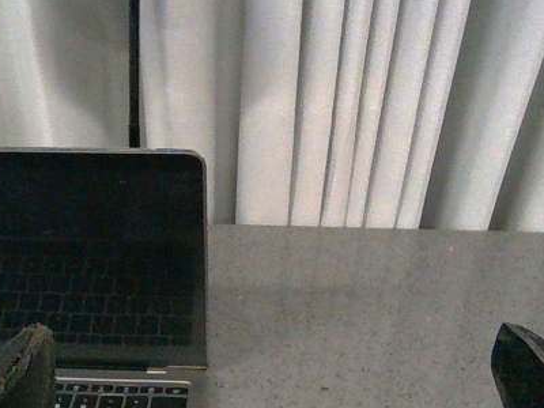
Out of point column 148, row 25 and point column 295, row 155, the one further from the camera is point column 295, row 155.
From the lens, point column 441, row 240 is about 0.645 meters away.
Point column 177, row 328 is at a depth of 0.390 meters.
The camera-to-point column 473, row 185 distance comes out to 0.645 meters.
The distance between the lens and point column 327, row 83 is 0.552 meters.
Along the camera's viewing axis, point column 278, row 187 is 0.622 meters out.
